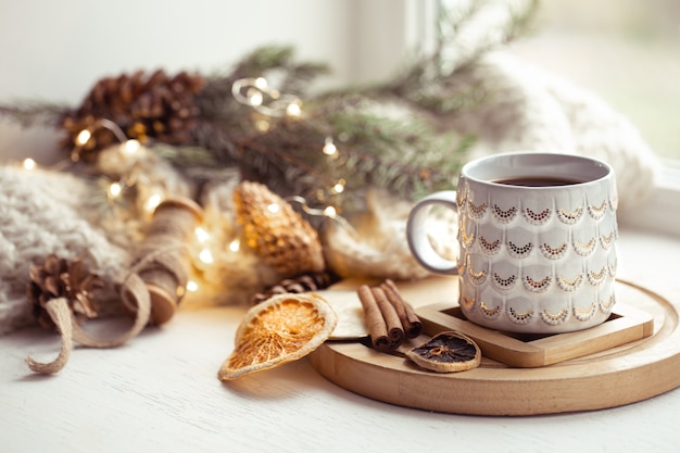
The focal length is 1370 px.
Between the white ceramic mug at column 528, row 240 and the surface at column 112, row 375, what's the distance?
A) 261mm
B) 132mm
A
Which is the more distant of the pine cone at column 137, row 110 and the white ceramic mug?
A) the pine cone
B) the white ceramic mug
A
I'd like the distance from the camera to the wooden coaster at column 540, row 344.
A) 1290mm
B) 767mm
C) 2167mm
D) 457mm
B
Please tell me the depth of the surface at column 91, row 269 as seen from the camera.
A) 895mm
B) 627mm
A
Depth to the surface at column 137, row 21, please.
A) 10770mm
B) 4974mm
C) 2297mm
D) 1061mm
D
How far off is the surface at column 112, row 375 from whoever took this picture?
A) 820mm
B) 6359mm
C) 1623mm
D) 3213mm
A
